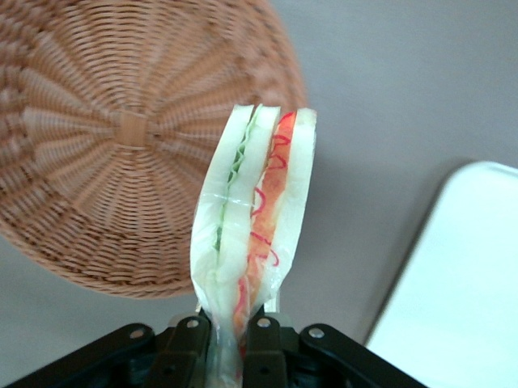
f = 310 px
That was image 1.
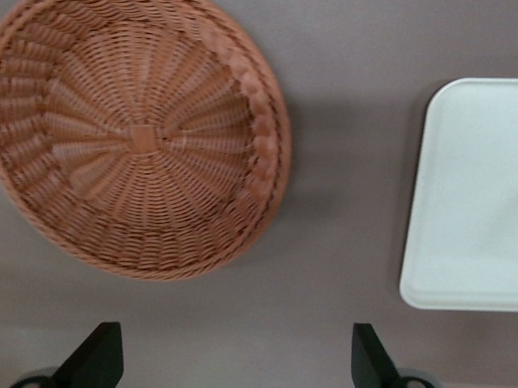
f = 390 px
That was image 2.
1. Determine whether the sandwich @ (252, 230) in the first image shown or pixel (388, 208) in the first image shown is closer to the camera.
The sandwich @ (252, 230) in the first image shown
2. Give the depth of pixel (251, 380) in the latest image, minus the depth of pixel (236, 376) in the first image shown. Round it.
43 centimetres
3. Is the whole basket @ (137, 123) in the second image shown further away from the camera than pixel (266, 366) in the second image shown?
No
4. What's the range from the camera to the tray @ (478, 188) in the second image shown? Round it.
41 centimetres
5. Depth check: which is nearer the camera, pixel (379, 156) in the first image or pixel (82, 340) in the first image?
Pixel (379, 156) in the first image
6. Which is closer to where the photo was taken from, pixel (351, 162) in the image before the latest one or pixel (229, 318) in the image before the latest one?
Pixel (229, 318) in the image before the latest one
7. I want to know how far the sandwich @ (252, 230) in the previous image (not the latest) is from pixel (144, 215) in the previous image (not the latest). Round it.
20 centimetres
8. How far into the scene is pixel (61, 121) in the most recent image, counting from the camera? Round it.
41 centimetres
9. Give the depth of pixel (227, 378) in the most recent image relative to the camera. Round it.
54 centimetres
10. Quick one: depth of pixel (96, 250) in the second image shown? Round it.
42 centimetres
